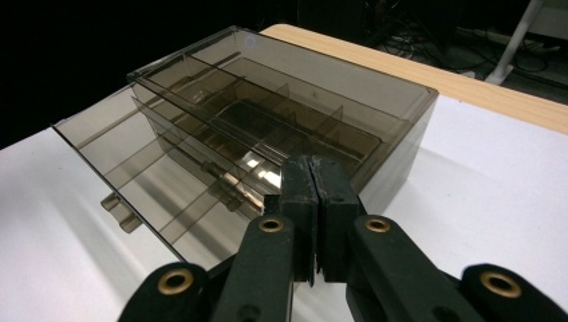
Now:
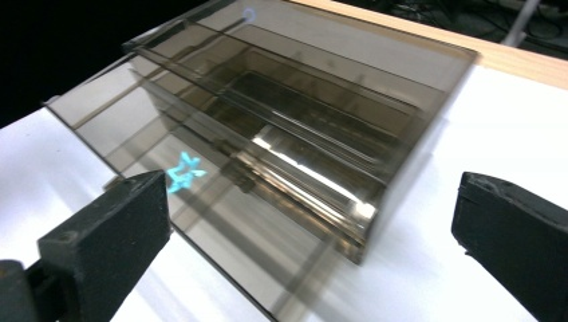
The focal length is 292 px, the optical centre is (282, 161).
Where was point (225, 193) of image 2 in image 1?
[211, 210]
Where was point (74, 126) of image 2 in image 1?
[77, 146]
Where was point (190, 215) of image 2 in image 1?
[178, 229]
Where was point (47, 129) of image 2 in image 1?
[50, 149]
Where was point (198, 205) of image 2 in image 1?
[186, 220]
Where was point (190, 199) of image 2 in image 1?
[179, 214]
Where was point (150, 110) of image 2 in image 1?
[149, 133]
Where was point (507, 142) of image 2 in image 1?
[476, 170]
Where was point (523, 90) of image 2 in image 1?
[492, 122]
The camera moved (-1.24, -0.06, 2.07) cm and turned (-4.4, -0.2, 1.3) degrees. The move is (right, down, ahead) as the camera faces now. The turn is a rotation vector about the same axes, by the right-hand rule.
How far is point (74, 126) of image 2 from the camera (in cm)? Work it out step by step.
Match in image 1: (77, 146)
Lens distortion: small
Corrected for the turn = (77, 146) rotated by (4.4, 0.2, -1.3) degrees = (77, 128)
Disparity in x = 77 − 74 = 3 px, too small to triangulate
Depth by eye ≈ 21.8 cm
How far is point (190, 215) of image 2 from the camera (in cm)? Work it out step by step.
Match in image 1: (178, 229)
Lens distortion: small
Corrected for the turn = (178, 229) rotated by (4.4, 0.2, -1.3) degrees = (182, 208)
Disparity in x = 182 − 190 = -8 px, too small to triangulate
Depth by eye ≈ 24.6 cm
